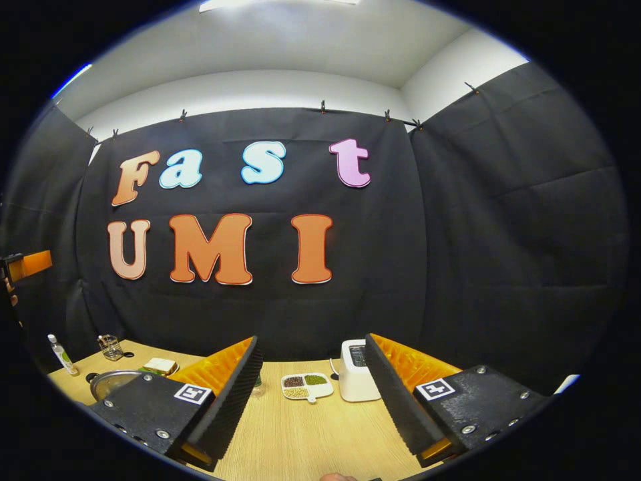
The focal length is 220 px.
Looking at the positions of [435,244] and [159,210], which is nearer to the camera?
[159,210]

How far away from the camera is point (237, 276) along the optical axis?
74.1cm

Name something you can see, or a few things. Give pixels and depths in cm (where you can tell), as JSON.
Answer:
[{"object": "small clear bottle", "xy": [62, 355]}, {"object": "white boxy toaster", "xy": [356, 371], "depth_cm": 42.1}, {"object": "pale wood-grain table", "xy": [294, 434]}]

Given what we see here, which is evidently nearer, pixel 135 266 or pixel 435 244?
pixel 135 266

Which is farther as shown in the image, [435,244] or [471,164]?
[435,244]

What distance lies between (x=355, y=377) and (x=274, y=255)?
1.804ft

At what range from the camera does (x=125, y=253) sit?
2.064 feet

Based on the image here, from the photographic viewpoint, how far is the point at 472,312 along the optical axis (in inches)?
24.05

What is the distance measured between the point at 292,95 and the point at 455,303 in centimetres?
155.4

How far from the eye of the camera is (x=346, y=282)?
2.727 feet

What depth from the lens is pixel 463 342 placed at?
59.8 centimetres

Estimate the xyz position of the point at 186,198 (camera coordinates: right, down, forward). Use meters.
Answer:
(-0.535, -0.199, 0.724)

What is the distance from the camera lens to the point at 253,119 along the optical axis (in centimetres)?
85.0

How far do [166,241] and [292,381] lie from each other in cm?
74.1

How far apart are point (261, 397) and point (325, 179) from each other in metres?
0.945

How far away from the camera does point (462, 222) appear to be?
0.733m

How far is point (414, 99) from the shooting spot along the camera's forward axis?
1.127 metres

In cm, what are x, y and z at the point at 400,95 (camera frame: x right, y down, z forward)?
(67.4, -134.8, 126.8)
